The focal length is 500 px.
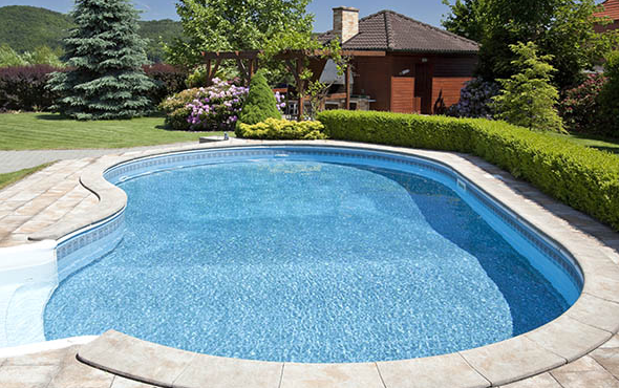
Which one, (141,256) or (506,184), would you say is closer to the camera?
(141,256)

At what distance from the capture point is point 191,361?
3.53 meters

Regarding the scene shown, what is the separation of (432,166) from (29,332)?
9702 millimetres

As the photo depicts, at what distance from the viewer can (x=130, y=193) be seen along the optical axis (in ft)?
33.3

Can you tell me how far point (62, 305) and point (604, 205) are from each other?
6.91 m

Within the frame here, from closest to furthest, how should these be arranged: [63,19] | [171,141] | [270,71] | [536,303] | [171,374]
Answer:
[171,374] < [536,303] < [171,141] < [270,71] < [63,19]

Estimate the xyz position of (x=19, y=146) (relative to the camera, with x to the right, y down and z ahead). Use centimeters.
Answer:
(-842, -138, 1398)

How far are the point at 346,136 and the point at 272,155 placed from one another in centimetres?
253

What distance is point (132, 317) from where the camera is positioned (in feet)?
16.9

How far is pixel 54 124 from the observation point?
63.6 feet

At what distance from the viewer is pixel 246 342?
15.7 ft

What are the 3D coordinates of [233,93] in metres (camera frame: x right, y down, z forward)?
(-2.71, -3.56, 17.51)

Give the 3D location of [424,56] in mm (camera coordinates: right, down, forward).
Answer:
(4924, -5958, 21675)

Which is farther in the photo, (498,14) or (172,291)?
(498,14)

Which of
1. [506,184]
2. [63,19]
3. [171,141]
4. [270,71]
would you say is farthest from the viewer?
[63,19]

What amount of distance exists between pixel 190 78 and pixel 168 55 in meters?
5.24

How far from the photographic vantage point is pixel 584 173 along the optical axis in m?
7.42

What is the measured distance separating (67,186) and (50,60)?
4890 centimetres

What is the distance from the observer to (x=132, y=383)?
3287mm

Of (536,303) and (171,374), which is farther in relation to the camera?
(536,303)

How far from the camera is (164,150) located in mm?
12875

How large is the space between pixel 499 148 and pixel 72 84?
61.9 feet

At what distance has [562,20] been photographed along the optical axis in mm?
18835
